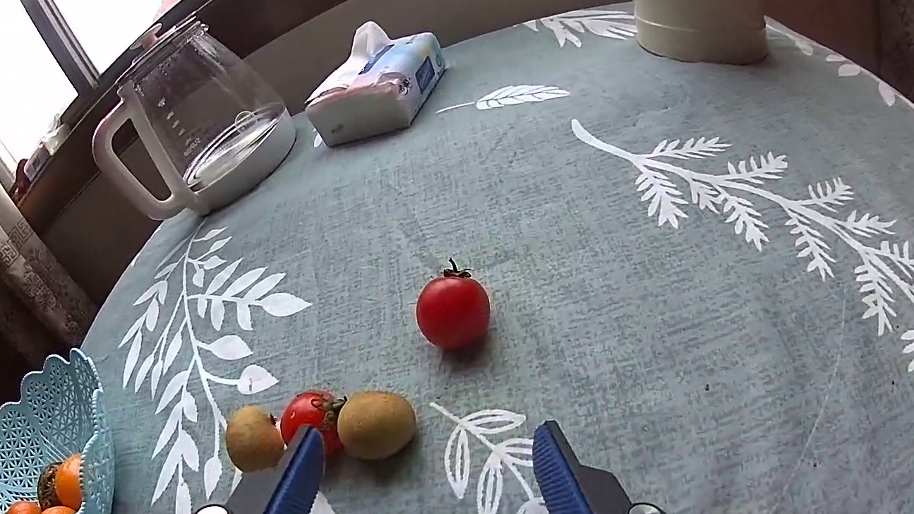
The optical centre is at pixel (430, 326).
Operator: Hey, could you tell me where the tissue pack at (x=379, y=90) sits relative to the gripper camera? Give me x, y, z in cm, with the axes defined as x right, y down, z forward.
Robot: [-3.9, -18.1, 31.1]
